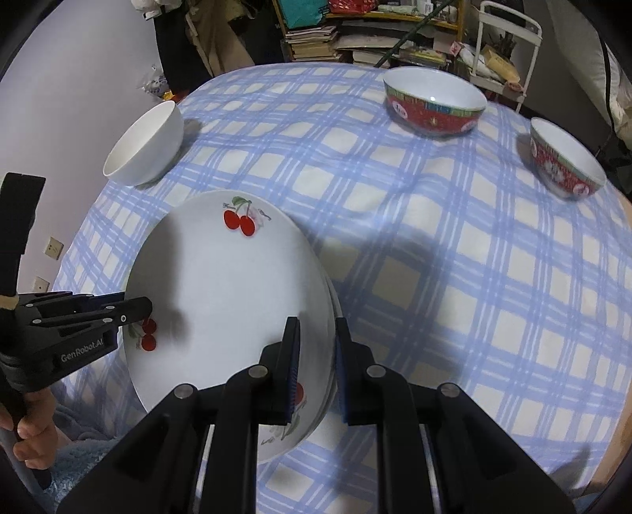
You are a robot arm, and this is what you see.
Not the pixel distance, the real one: how far is the surface at column 198, row 266 from the surface at column 284, row 444? Report lengths in inches. No need to be exact. Return JSON. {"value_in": 6}
Not the pixel distance, the real one: how far is the surface at column 436, row 165 from the surface at column 140, row 133? Report lengths in inches. No need to be exact. Return JSON. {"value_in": 16}
Not the pixel distance, the real one: how far is the surface at column 197, row 403 from the surface at column 170, row 297? Report lengths in inches. No need to be exact. Return JSON. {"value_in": 6}
the depth at the surface at column 284, row 444? Report lengths in inches. No need to be exact. Return JSON. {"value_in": 5}
In this picture, how far from the camera is the surface at column 129, row 210? Report lengths in inches. No need to be exact. Return JSON. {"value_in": 10}
So how far away from us is the surface at column 198, row 266 in this picture? Report lengths in inches. No need to be exact. Return JSON. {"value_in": 7}
